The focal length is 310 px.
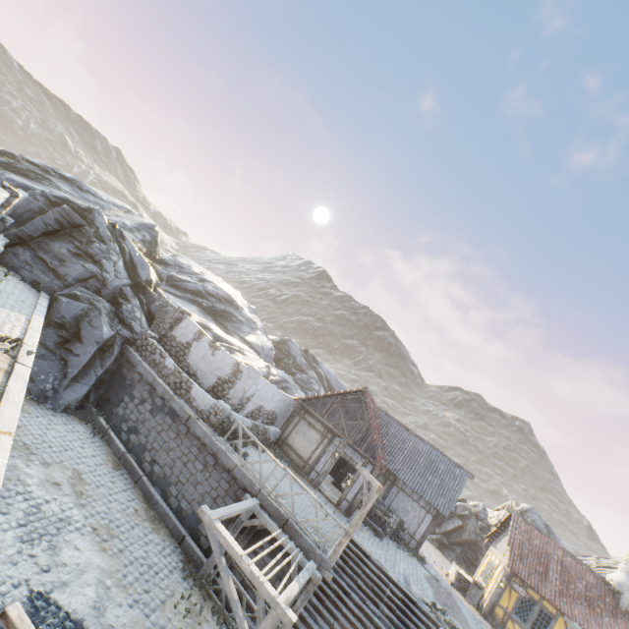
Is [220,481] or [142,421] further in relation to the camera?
[142,421]

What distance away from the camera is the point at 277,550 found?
36.9ft

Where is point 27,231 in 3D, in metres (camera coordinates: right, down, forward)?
(-14.15, -4.09, 15.48)

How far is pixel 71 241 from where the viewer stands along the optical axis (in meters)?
16.2

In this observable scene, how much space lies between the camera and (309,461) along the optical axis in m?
17.8

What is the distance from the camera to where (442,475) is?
20.9 meters

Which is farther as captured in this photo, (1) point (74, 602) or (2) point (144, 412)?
(2) point (144, 412)

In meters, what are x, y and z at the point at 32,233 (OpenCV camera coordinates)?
(-13.98, -4.02, 15.61)

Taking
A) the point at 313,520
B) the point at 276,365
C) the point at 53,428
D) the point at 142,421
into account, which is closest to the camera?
the point at 313,520

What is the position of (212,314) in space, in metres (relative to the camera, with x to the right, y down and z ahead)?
(-9.22, 0.04, 28.52)

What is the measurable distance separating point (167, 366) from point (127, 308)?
4.22 meters

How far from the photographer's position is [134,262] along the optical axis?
1858 centimetres

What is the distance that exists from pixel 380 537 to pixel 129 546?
12361 millimetres

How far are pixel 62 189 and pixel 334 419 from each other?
77.2 feet

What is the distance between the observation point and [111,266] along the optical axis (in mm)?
16641

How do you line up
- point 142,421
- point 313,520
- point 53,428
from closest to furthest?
point 313,520, point 53,428, point 142,421

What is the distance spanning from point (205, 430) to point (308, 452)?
6.83m

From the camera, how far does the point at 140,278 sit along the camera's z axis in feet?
60.6

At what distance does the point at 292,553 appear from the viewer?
9.95 m

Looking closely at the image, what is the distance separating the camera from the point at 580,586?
1795 centimetres

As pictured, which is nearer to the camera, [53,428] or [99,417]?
[53,428]

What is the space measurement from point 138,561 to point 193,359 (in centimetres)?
874

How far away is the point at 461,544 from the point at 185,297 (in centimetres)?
3072
